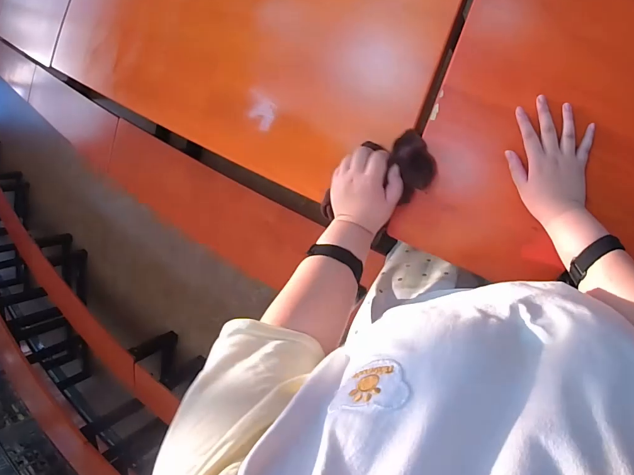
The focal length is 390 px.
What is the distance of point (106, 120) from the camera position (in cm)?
140.9

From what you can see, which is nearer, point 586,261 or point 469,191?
point 586,261

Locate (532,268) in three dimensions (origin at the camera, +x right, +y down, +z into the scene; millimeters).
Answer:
(300, 51, 487)

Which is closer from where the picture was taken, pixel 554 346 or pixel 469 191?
pixel 554 346

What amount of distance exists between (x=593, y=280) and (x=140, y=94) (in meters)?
0.884

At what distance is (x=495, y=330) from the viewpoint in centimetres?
24.8

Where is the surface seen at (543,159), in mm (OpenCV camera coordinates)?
(277, -91, 412)

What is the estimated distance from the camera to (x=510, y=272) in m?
0.501

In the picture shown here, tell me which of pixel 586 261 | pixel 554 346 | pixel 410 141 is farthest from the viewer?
pixel 410 141

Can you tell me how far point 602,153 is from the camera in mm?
395

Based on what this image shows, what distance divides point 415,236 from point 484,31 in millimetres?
309

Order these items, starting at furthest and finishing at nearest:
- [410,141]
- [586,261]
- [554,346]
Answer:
1. [410,141]
2. [586,261]
3. [554,346]

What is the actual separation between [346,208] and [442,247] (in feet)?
0.493

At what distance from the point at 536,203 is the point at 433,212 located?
0.148 meters

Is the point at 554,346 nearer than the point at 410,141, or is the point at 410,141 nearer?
the point at 554,346

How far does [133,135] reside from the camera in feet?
4.328

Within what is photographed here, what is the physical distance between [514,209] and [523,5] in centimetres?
29.2

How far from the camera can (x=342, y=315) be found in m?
0.440

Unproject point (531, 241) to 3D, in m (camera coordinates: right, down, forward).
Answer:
(0.294, 0.012, 0.478)

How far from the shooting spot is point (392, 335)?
10.77 inches

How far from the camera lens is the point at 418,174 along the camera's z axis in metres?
0.498

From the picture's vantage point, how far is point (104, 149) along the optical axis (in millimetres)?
1519

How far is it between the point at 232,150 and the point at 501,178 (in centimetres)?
44.0
